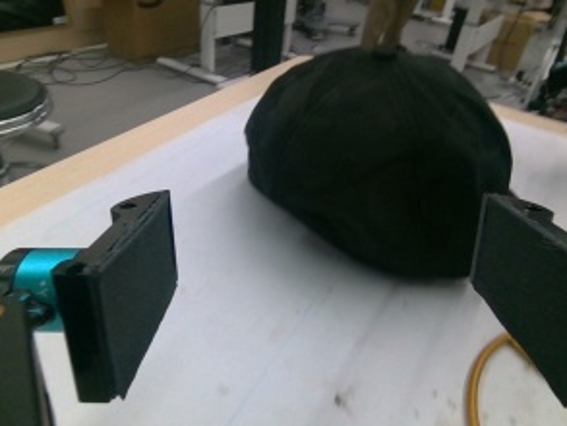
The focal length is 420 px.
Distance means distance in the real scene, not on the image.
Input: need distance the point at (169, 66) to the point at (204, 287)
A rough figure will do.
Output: 230 cm
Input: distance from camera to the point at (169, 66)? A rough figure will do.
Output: 231 cm
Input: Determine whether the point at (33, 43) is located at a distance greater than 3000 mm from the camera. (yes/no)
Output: no
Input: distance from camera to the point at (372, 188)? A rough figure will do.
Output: 24 cm
